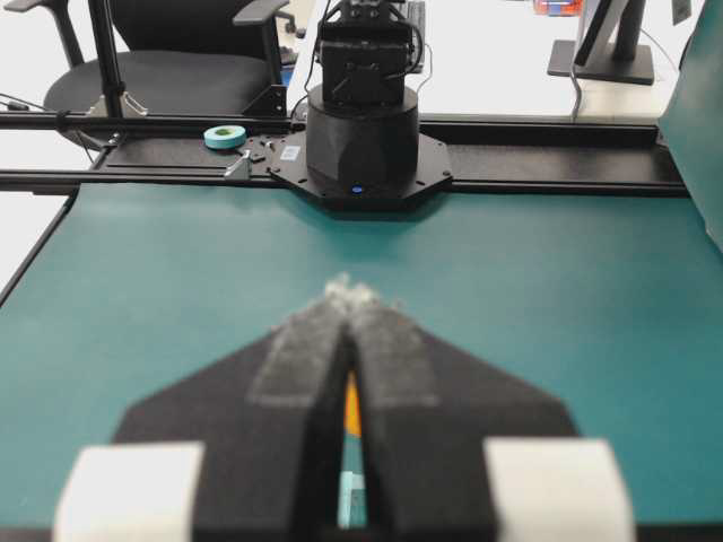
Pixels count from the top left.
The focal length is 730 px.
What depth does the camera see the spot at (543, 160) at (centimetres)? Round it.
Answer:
61 cm
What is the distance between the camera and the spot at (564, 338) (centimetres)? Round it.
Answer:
43 cm
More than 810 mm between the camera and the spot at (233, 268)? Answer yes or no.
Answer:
no
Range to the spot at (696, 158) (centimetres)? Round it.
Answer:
53 cm
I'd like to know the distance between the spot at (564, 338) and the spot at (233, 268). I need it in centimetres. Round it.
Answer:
22 cm
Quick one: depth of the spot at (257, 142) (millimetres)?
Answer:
638 mm
